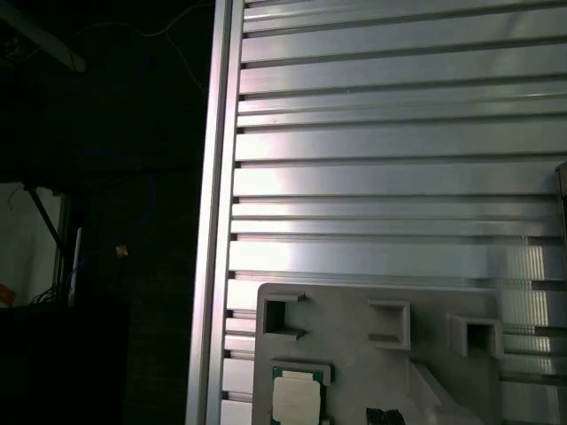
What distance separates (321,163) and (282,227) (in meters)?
0.076

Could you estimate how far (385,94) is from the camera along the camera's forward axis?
351mm

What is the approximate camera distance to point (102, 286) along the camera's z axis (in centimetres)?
116.5

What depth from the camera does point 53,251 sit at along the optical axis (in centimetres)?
116.1

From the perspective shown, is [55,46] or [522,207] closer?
[522,207]

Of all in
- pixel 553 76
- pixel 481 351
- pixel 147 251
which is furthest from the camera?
pixel 147 251

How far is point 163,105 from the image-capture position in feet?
3.937

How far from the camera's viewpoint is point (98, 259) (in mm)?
1175

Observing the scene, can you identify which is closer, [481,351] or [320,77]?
[481,351]

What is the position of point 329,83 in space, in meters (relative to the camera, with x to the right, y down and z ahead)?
(0.047, -0.136, 0.357)

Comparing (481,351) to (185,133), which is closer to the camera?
(481,351)

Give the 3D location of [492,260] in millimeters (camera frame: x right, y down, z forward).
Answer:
(196, 42, 326)

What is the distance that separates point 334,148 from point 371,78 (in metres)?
0.081

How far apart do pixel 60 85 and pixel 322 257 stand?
4.380 ft

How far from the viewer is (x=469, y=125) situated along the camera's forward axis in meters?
0.340

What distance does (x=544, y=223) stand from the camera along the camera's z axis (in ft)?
1.056

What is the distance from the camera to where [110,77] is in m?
1.230

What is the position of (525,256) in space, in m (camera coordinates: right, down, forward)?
(0.224, 0.037, 0.320)

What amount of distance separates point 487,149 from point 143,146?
1.104 metres

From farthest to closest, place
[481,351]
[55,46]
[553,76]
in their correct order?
[55,46], [553,76], [481,351]

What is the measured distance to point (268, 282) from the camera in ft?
1.132

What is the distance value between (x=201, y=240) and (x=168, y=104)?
3.230 ft

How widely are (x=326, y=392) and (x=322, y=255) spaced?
0.129 meters
